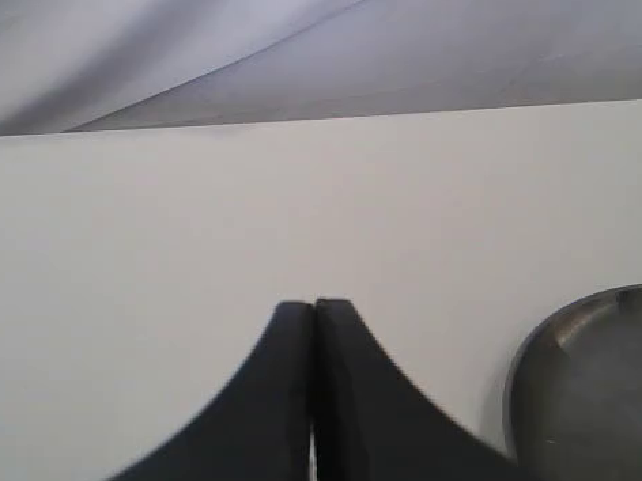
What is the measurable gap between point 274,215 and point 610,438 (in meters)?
0.26

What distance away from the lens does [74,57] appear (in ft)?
2.23

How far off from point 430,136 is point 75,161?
11.83 inches

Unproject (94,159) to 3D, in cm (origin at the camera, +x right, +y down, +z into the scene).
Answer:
(-18.7, -6.7, 54.9)

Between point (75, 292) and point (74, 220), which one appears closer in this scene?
point (75, 292)

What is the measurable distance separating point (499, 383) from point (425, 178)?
0.20 m

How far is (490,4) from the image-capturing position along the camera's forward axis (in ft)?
2.35

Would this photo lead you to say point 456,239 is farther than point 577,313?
Yes

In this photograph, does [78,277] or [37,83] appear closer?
[78,277]

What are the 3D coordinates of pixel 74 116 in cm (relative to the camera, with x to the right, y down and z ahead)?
(-27.5, -13.9, 73.6)

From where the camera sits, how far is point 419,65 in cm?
76.5

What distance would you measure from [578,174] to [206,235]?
29.6 cm

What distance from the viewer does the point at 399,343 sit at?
1.322ft

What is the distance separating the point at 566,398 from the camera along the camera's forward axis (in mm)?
369

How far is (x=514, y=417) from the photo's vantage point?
34.6 centimetres

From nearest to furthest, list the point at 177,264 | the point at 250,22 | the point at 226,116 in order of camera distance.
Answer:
the point at 177,264 → the point at 250,22 → the point at 226,116

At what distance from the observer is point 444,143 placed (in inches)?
22.49

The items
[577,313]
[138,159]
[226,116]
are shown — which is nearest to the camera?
[577,313]

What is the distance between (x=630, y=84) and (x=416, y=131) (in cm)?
39.2

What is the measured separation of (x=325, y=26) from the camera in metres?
0.70

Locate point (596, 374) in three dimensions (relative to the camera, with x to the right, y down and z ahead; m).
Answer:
(0.152, 0.074, 0.382)

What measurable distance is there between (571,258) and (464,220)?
0.252 feet

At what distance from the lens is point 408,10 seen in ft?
2.30
